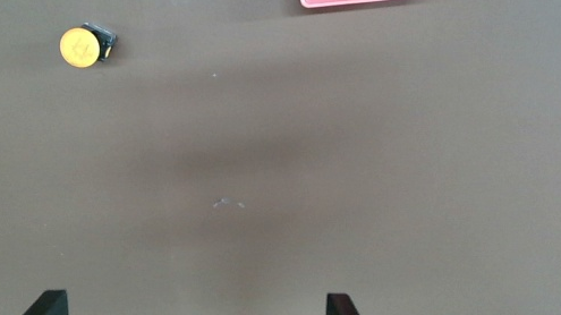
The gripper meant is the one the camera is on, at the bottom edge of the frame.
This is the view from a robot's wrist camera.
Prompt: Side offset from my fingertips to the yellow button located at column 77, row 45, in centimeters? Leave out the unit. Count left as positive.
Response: 13.8

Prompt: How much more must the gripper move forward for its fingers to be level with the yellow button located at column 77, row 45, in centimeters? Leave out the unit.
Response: 28.7

